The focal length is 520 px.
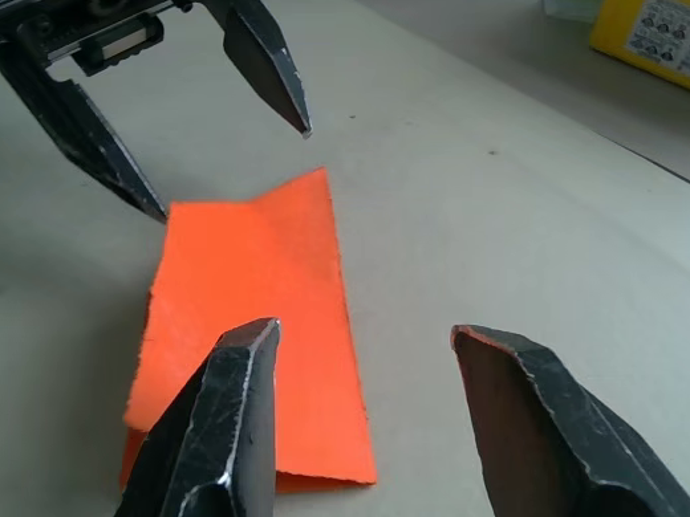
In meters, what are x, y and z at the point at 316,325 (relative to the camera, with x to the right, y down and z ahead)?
(-0.010, 0.024, 0.182)

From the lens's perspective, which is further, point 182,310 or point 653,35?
point 653,35

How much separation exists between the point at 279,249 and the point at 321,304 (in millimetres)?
27

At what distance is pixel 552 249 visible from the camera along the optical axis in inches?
8.65

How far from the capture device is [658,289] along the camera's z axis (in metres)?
0.21

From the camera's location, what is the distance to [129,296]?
0.19 m

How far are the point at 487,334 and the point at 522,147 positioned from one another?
0.20 metres

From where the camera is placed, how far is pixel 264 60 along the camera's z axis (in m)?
0.20

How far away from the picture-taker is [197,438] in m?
0.06

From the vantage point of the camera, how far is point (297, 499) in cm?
14.5

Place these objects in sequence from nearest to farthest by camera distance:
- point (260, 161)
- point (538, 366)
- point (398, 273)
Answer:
point (538, 366) < point (398, 273) < point (260, 161)

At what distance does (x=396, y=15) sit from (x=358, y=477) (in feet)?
1.05

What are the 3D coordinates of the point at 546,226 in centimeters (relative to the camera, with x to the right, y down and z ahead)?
(8.8, -1.4, 22.9)

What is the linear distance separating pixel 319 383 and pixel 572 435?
0.11 metres

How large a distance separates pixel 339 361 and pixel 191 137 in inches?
5.72

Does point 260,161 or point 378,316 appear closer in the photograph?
point 378,316

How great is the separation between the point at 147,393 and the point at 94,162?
0.08 metres

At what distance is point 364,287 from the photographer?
0.20 meters

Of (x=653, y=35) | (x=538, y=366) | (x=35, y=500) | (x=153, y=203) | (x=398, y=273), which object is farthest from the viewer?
(x=653, y=35)

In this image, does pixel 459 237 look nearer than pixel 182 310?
No

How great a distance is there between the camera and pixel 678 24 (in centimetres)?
29.7

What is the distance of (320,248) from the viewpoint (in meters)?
0.20

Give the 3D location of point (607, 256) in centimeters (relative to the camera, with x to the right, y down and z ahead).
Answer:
(10.9, -0.1, 21.9)
